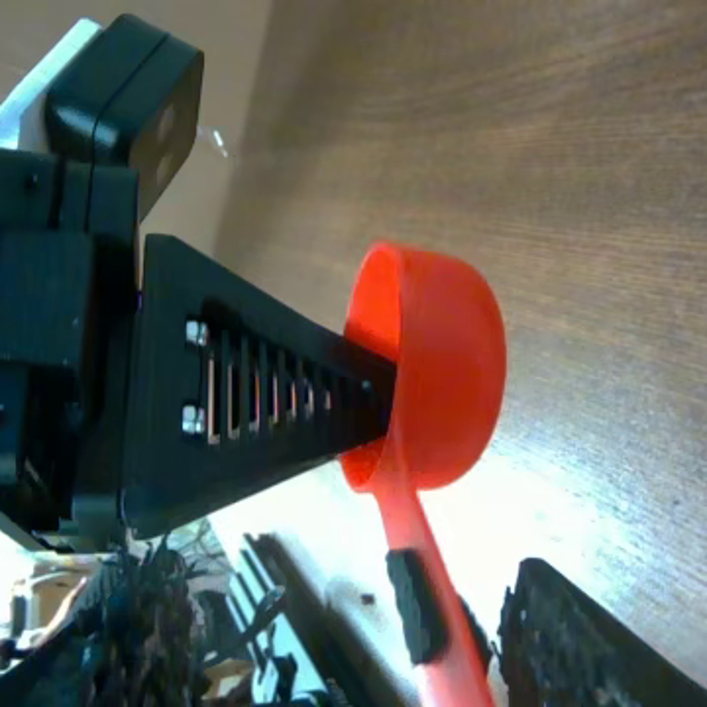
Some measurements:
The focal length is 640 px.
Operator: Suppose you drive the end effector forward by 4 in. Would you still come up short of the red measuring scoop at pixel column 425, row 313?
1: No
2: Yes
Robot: 1
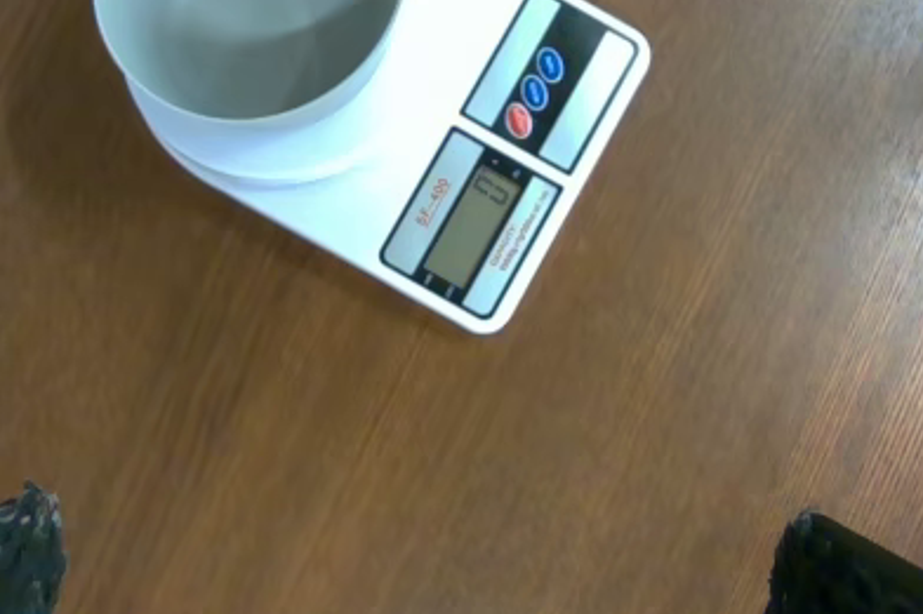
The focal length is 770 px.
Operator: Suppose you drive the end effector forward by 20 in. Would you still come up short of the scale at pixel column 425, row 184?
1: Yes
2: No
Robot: 2
